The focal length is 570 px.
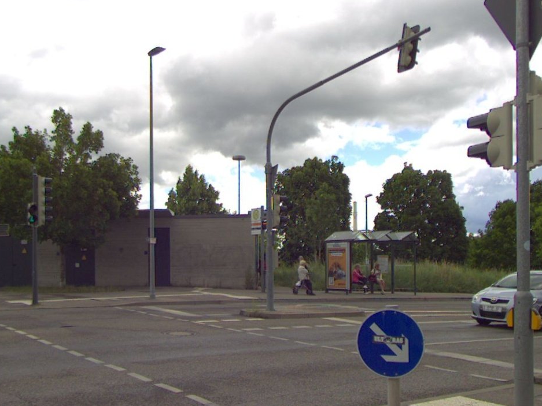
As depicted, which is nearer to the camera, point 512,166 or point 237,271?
point 512,166

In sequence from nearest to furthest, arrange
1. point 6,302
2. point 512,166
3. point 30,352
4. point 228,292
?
point 512,166 < point 30,352 < point 6,302 < point 228,292

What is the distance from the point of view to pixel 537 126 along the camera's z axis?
5.49 meters

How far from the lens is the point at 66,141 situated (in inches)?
884

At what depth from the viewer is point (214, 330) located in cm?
1214

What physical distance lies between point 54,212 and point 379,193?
2981 cm

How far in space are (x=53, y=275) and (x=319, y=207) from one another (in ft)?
53.0

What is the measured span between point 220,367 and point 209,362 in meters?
0.34

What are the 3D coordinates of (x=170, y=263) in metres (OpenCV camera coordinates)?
(-4.88, 2.81, 27.10)

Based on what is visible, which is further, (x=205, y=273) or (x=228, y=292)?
(x=205, y=273)

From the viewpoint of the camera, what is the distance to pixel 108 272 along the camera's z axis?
88.5 feet

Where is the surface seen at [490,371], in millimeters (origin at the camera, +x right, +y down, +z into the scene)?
(3167, 2375, 8510)

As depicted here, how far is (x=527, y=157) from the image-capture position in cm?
566

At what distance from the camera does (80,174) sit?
2184cm

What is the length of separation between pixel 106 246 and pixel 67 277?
238 centimetres

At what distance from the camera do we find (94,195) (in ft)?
71.7

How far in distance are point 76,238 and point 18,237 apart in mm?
2927

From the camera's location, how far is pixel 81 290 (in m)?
22.4

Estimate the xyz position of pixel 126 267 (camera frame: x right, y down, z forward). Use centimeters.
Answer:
(-701, 301, 2701)

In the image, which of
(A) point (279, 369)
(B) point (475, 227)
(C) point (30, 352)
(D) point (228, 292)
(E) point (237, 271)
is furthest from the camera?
(B) point (475, 227)

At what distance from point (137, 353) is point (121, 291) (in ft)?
44.1

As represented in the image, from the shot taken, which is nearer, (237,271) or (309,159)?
(237,271)

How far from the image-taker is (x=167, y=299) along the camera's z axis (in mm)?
18133
